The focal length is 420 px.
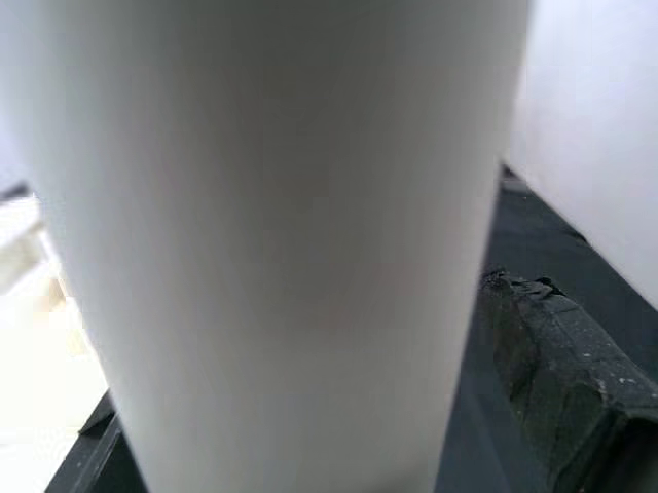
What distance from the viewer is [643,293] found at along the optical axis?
433 millimetres

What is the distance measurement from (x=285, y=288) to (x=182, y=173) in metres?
0.014

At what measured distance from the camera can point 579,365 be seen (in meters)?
0.061

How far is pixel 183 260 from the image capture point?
0.130ft

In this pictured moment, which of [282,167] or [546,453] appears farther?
[546,453]

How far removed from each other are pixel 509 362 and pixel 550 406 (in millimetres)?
15

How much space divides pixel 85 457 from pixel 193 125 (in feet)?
0.176

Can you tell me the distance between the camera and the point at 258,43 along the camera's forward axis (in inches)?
1.36

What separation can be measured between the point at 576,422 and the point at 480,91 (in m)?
0.050

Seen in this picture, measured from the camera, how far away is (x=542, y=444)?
0.071 metres

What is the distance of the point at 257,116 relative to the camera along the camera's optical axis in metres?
0.036

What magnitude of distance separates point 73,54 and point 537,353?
0.074m

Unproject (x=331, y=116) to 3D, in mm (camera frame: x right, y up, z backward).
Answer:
(0, 11, -36)

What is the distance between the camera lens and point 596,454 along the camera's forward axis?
0.059 m

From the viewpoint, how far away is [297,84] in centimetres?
3.5

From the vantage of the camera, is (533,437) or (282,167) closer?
(282,167)

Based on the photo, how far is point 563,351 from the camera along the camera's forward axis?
0.065m

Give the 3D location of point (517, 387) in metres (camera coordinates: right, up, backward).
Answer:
(0.035, -0.027, -0.079)

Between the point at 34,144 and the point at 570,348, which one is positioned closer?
the point at 34,144

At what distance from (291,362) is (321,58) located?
0.030 metres

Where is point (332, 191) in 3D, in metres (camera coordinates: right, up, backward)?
(0.000, 0.005, -0.038)
